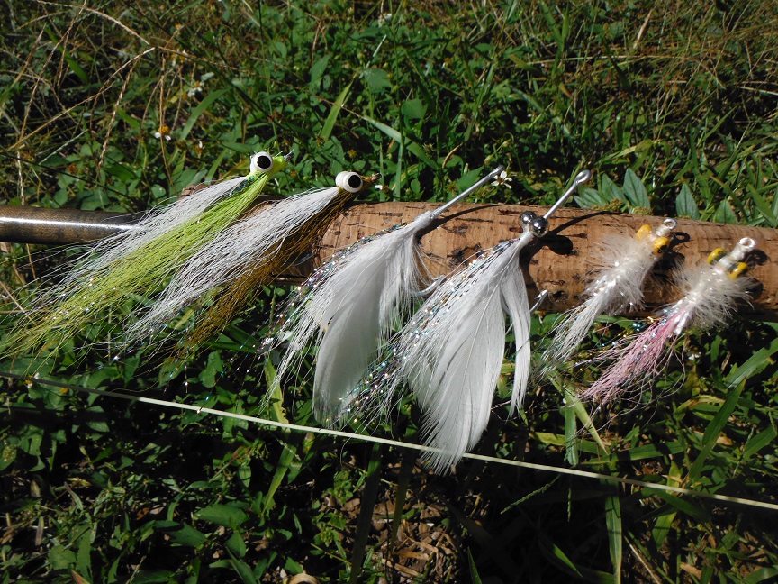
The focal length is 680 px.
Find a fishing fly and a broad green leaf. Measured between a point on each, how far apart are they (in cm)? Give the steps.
Fishing fly: pixel (460, 346), depth ≈ 19.8 cm
Broad green leaf: pixel (223, 515), depth ≈ 23.2 cm
Offset in the image plane ≈ 9.8 cm
Depth offset = 23.2 − 19.8 = 3.4 cm
Total distance = √(offset in the image plane² + depth offset²) = √(9.8² + 3.4²) = 10.4 cm
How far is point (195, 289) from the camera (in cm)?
20.5
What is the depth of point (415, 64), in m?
0.307
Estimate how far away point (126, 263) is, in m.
0.202
